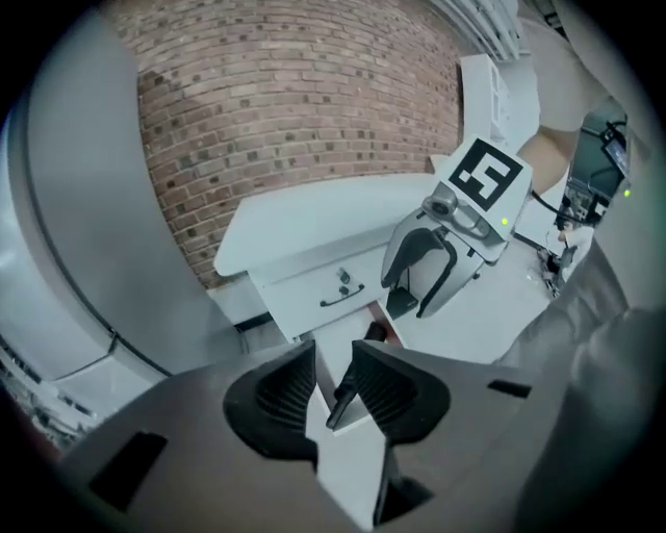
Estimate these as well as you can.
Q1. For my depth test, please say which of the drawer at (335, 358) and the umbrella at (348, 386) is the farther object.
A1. drawer

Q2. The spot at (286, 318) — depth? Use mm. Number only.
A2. 345

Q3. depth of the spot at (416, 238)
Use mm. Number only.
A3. 208

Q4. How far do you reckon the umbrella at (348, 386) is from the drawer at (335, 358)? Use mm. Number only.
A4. 150

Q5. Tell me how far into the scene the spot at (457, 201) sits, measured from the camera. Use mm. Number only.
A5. 141

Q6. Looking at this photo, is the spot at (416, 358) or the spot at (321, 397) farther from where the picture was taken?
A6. spot at (321, 397)

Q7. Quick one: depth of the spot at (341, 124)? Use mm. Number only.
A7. 619

